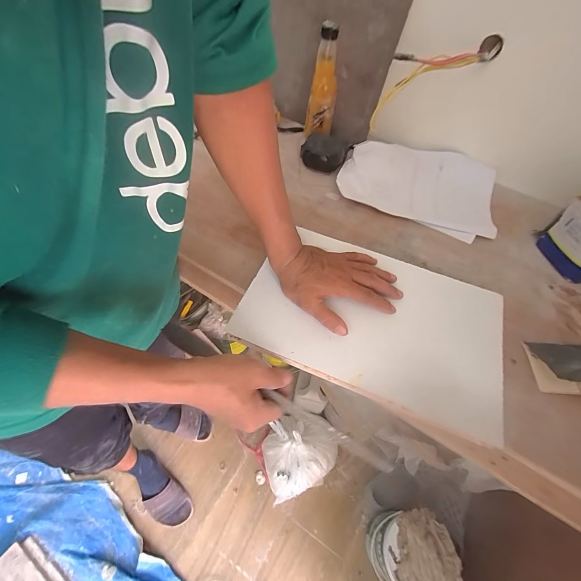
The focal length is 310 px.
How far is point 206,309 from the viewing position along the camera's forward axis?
3.341 ft

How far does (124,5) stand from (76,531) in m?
1.176

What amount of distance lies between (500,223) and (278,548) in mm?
1014

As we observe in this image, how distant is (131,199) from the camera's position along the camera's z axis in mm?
293

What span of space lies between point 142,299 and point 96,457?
40.2cm

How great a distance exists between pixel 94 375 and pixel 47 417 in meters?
0.261

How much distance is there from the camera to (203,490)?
0.944 metres

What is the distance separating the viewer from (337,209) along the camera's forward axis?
0.559m

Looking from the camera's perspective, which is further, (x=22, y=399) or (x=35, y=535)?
(x=35, y=535)

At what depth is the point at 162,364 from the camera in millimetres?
283

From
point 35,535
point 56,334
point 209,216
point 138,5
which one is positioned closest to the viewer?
point 138,5

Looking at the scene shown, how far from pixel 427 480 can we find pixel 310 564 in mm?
436

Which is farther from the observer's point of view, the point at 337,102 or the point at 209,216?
the point at 337,102

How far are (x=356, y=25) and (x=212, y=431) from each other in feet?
3.645

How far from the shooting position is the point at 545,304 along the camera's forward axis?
1.518ft

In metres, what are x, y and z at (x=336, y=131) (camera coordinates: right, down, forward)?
(0.096, -0.334, 0.643)

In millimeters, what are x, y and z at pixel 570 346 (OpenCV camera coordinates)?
(388, 77, 424)

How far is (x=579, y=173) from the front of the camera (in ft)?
1.877

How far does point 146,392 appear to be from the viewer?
0.879 feet

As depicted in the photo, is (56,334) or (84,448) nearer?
(56,334)

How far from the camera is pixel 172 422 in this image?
978 millimetres

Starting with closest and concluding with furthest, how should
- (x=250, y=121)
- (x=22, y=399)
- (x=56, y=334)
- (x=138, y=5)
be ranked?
(x=138, y=5) → (x=22, y=399) → (x=56, y=334) → (x=250, y=121)

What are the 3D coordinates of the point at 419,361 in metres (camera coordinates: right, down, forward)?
(0.162, 0.090, 0.385)
